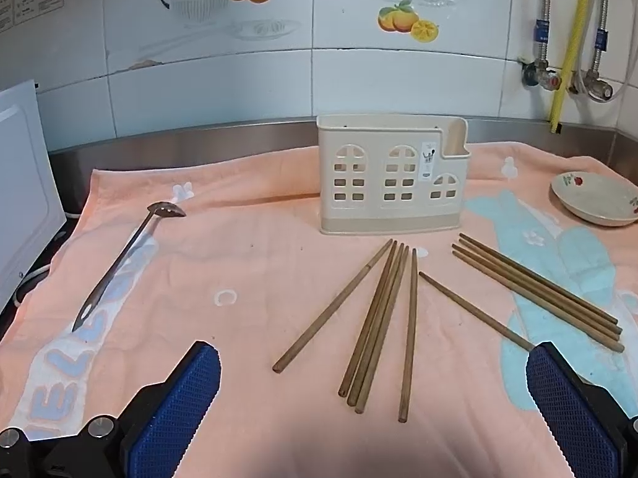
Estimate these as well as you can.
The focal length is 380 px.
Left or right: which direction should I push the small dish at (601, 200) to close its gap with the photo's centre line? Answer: left
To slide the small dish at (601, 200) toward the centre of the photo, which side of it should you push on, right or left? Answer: right
